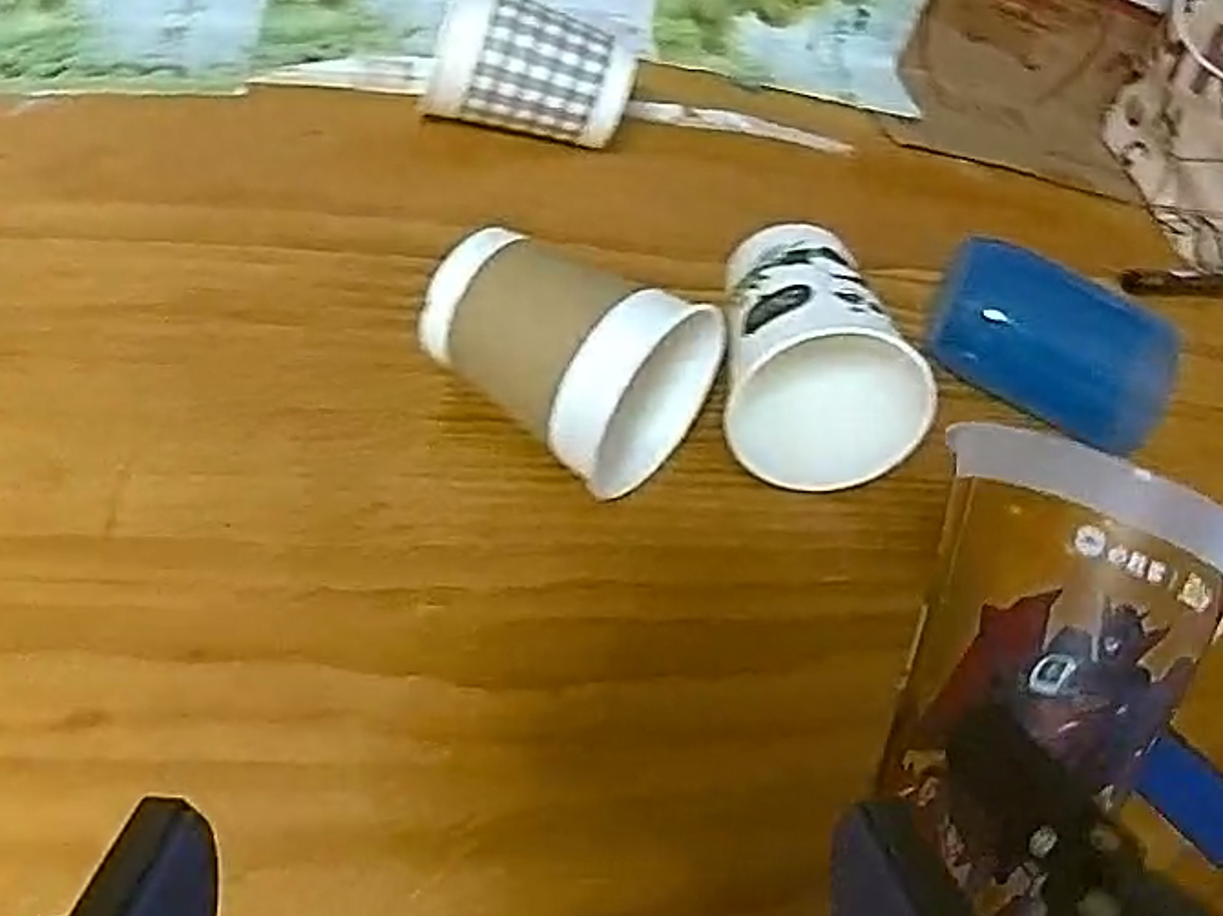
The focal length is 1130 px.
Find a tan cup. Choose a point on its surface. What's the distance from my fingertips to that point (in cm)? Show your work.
Where the fingertips would meet: pixel (510, 826), depth ≈ 13.1 cm
Tan cup: pixel (563, 343), depth ≈ 33.9 cm
Ahead = object depth − fingertip depth = 33.9 − 13.1 = 20.8 cm
Right of the fingertips ≈ 1.6 cm
Down from the fingertips ≈ -9.3 cm
Total distance = √(ahead² + right² + down²) = √(20.8² + 1.6² + (-9.3)²) = 22.8 cm
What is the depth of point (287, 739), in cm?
30.8
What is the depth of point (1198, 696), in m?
0.374
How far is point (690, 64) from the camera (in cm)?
56.9
